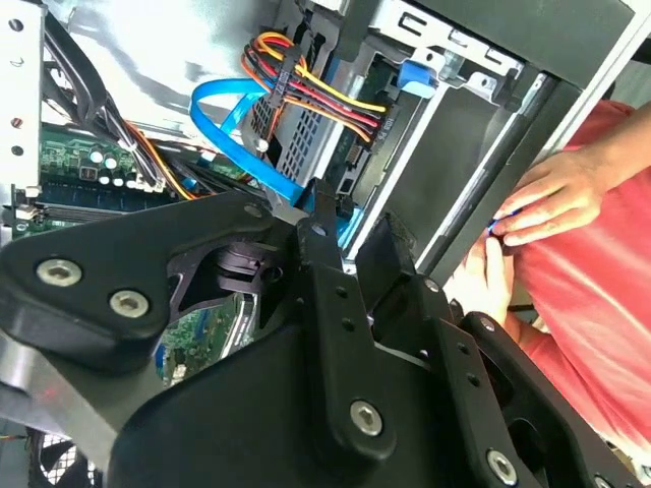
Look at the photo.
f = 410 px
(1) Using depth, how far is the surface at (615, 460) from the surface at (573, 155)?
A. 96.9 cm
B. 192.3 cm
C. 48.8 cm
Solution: C
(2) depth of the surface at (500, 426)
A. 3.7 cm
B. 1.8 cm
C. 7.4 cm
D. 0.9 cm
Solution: C
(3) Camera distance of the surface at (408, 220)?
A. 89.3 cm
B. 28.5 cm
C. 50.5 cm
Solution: B
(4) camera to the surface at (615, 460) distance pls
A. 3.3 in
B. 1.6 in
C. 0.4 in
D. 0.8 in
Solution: A
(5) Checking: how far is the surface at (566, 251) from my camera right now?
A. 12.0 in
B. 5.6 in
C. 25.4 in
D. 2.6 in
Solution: C
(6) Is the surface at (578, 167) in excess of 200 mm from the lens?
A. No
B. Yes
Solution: B
